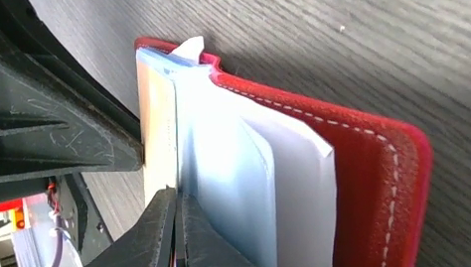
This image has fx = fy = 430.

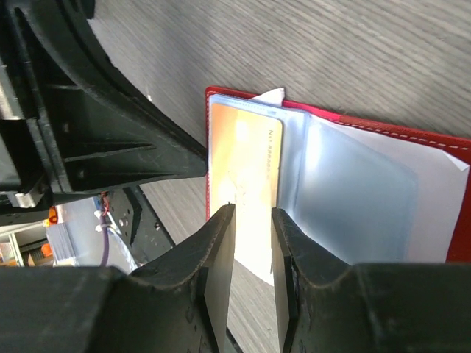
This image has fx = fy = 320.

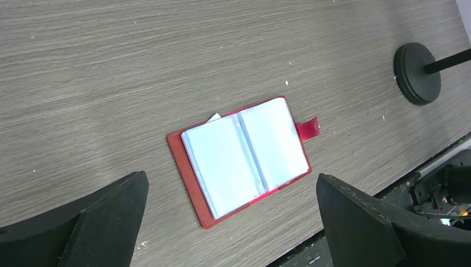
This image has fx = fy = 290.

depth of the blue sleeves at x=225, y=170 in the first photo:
5 inches
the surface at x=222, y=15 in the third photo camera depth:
14 inches
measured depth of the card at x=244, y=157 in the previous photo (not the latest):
7 inches
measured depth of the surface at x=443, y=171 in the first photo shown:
3 inches
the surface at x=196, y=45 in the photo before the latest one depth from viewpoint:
8 inches
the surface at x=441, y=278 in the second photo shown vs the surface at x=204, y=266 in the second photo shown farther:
the surface at x=204, y=266 in the second photo shown
